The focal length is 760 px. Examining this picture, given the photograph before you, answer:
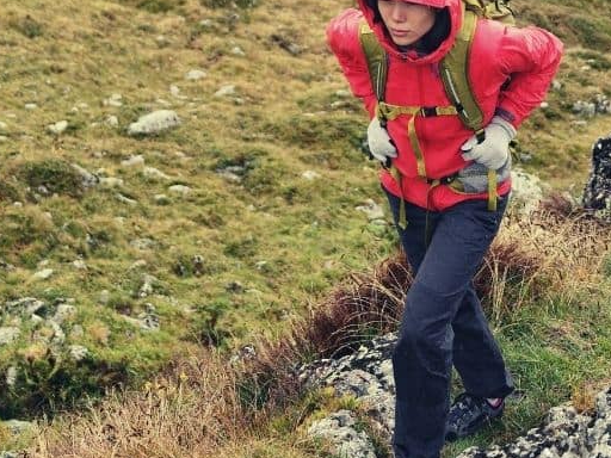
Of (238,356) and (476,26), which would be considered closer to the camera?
(476,26)

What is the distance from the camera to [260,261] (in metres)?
11.1

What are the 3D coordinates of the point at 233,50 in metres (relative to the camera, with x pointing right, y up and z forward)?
(-1.76, 4.39, 19.02)

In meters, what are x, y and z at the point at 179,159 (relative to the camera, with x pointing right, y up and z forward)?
(-2.23, 1.24, 13.76)

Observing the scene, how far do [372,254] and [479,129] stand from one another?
6.32 metres

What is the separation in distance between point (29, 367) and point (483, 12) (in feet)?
19.4

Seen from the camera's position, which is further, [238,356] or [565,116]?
[565,116]

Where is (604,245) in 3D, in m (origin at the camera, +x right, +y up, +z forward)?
(3.33, -0.18, 8.26)

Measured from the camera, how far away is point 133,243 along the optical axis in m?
11.0

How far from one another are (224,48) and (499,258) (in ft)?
44.4

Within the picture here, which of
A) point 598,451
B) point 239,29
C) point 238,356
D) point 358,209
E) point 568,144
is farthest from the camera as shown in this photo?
point 239,29

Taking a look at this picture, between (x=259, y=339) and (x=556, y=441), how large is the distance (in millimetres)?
3653

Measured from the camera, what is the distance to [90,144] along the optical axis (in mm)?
13449

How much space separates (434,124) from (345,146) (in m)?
11.1

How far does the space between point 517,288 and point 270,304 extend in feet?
13.1

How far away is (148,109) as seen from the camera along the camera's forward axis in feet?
50.3

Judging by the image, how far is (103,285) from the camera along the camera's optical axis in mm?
9861

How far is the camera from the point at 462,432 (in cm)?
508

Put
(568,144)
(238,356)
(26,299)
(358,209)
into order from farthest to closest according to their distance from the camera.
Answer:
(568,144) > (358,209) > (26,299) > (238,356)

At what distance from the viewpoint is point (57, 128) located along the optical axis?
13743 mm

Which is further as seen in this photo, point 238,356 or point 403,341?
point 238,356

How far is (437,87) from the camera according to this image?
4154 mm

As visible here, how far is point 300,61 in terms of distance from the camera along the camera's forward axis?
63.2 ft
